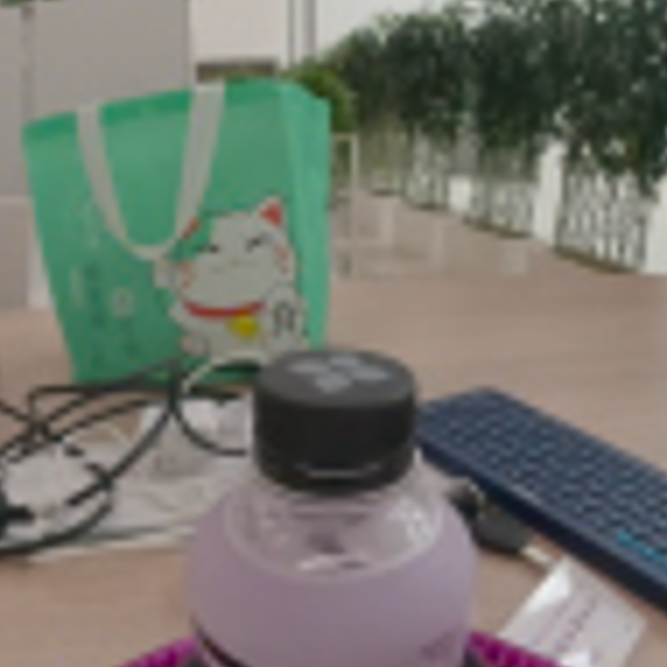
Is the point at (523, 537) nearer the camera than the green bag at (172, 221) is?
yes

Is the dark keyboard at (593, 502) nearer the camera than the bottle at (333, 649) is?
no

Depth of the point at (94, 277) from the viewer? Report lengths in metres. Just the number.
0.523

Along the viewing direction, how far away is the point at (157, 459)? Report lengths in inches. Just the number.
15.5

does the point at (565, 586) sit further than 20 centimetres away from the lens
yes

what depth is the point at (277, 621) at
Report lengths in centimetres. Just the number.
9.3

